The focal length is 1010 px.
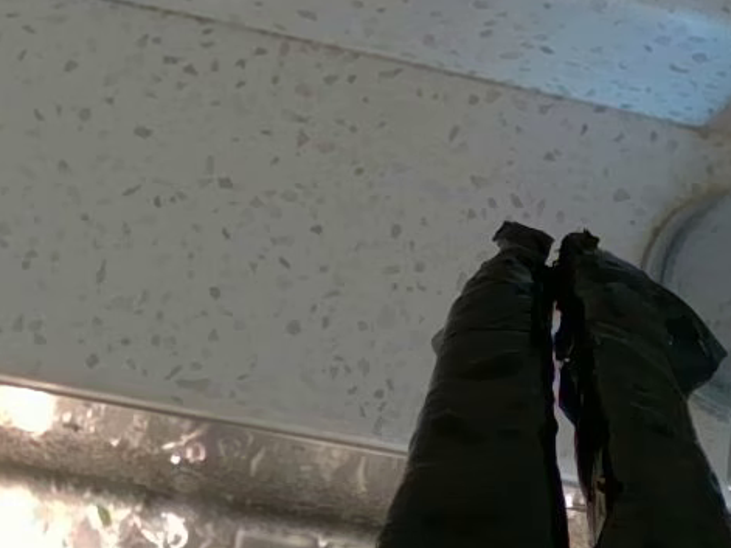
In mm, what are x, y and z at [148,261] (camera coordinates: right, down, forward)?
(-45, -2, 217)

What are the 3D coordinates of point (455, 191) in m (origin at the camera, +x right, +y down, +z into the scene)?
(0.021, -0.018, 0.223)

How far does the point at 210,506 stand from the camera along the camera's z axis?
0.398 meters

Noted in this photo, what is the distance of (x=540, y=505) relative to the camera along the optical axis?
0.296 feet

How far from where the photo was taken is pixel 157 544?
399 millimetres

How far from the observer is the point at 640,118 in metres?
0.225

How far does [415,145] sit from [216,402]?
0.070 meters

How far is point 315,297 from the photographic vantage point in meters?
0.217

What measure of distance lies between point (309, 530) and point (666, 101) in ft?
0.808

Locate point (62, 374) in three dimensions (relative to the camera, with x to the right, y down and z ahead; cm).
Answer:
(-6.1, 2.1, 21.2)

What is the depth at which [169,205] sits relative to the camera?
220 millimetres

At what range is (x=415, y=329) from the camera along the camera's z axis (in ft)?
0.711

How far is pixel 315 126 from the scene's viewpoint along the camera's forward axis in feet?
0.737

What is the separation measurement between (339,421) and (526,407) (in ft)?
0.370

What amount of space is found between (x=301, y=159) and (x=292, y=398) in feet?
0.170

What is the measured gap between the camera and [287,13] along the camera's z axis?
21.7 cm
